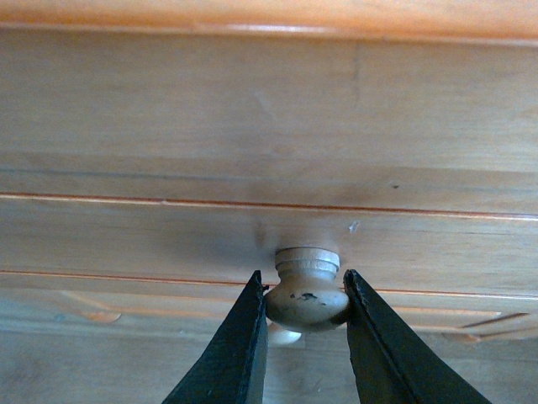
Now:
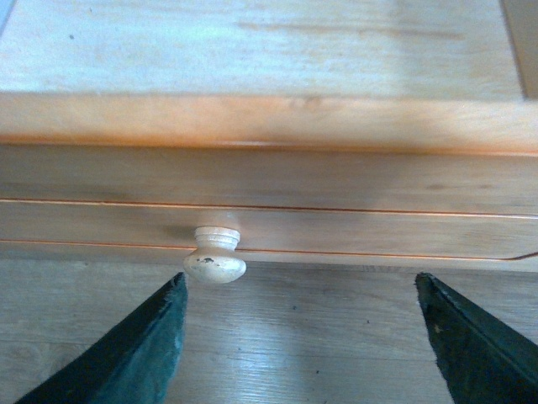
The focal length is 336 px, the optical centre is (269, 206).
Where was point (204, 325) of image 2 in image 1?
out of view
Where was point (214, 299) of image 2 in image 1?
out of view
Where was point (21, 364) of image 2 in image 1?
out of view
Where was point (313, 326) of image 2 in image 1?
out of view
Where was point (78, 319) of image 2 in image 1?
out of view
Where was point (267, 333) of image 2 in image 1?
out of view
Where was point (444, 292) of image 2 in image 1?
on the gripper
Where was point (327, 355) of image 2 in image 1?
out of view
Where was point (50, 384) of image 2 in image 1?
on the gripper
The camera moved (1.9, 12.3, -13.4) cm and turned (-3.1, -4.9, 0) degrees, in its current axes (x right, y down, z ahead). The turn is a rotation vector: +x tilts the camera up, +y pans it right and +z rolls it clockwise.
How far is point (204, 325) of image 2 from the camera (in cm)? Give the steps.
In image 1: out of view, so can't triangulate
Depth by eye: about 47.0 cm
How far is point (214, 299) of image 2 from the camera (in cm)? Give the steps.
In image 1: out of view, so can't triangulate
Depth by eye: about 48.2 cm
